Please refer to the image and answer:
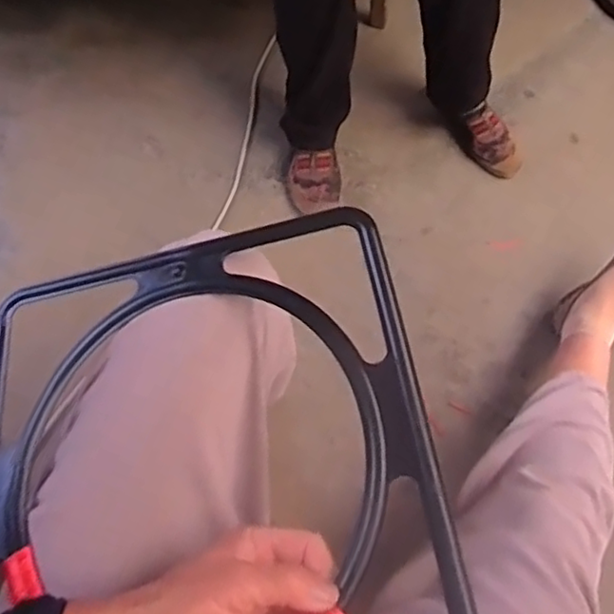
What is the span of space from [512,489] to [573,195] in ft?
1.961

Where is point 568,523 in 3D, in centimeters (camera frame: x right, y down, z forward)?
(24.5, 19.2, 65.2)

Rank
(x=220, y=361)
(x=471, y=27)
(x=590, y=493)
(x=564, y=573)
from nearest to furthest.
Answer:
(x=220, y=361), (x=564, y=573), (x=590, y=493), (x=471, y=27)

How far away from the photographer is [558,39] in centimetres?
118.1

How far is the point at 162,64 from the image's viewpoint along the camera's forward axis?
3.910ft

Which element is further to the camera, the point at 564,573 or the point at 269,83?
the point at 269,83

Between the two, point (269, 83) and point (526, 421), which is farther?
point (269, 83)

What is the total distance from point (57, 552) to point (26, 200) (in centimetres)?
79.6

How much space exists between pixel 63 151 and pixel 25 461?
31.51 inches

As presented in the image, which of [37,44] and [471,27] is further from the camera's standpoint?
[37,44]

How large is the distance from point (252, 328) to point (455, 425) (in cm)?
53.9

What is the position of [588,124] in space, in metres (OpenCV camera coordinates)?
(0.523, -0.344, 1.126)

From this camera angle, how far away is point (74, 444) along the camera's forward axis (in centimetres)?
50.0

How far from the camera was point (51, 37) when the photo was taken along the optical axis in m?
1.210

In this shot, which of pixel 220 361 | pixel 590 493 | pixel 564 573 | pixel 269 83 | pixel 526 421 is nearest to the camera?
pixel 220 361

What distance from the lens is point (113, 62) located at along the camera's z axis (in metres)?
1.190

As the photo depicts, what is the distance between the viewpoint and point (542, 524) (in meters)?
0.632

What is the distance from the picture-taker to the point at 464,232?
3.480 ft

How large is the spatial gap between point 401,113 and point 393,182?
15.8 cm

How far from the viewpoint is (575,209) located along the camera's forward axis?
3.481 feet

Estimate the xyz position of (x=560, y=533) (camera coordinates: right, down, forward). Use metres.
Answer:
(0.230, 0.195, 0.635)

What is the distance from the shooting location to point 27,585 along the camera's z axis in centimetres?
46.0

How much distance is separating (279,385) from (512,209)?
25.13 inches
